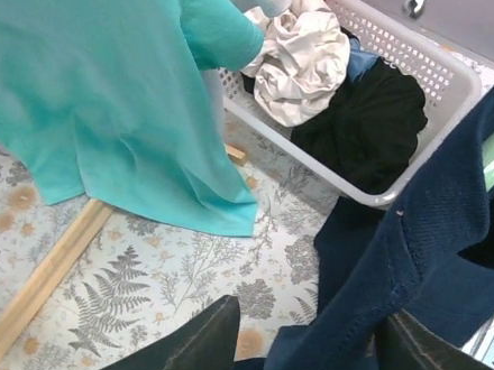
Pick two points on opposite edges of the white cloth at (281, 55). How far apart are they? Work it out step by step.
Real size ≈ 15.1 cm
Edges: (250, 77), (337, 19)
Size in pixels = sqrt((337 - 250)^2 + (77 - 19)^2) = 105 px
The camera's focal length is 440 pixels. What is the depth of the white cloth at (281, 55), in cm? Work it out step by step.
Distance from the camera = focal length * real size / size in pixels = 440 * 15.1 / 105 = 63.3 cm
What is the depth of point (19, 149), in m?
0.634
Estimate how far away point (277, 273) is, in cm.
61.9
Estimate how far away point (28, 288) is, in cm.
57.6
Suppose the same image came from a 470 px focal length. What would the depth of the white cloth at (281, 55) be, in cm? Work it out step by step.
Distance from the camera = focal length * real size / size in pixels = 470 * 15.1 / 105 = 67.6 cm
